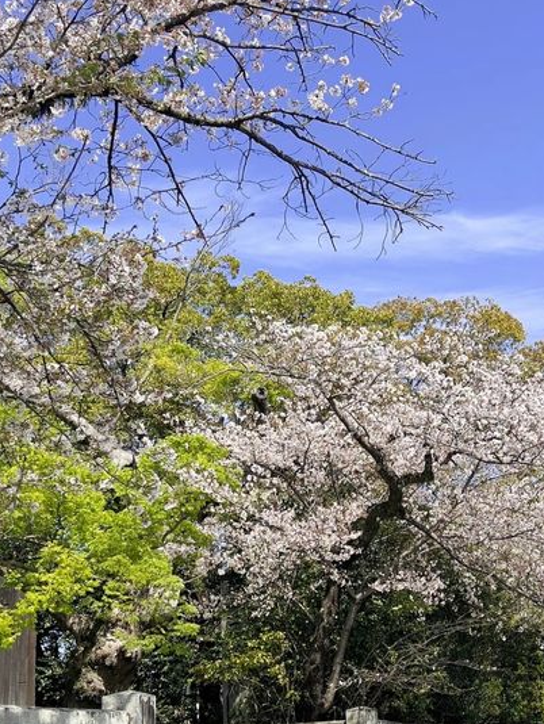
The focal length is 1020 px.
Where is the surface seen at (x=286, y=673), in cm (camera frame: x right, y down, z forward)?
(17, 381, 1280)

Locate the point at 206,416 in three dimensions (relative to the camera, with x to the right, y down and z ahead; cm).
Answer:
(-96, 78, 1480)

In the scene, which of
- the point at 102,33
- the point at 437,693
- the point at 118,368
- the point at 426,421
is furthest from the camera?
the point at 437,693

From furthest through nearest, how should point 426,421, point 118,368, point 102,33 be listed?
1. point 426,421
2. point 118,368
3. point 102,33

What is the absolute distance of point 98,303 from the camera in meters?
7.28

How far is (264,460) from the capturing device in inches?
523

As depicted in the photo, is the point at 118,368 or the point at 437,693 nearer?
the point at 118,368

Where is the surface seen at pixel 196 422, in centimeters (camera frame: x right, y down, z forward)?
(-104, 83, 1407)

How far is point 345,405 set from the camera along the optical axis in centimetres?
1283

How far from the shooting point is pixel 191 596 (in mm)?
14046

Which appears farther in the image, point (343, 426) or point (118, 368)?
point (343, 426)

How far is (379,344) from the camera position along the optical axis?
14.1 metres

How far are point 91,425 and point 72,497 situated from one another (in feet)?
7.65

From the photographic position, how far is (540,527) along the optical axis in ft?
45.9

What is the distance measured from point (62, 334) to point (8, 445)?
4214 millimetres

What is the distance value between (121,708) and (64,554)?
3.55m

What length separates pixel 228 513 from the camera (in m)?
13.2

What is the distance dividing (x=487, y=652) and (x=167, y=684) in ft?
16.9

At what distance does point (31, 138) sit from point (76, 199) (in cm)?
52

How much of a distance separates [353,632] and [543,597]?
249 cm

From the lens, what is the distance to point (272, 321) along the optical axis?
1378cm

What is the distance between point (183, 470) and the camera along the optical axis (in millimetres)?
12036

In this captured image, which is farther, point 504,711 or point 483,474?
point 504,711
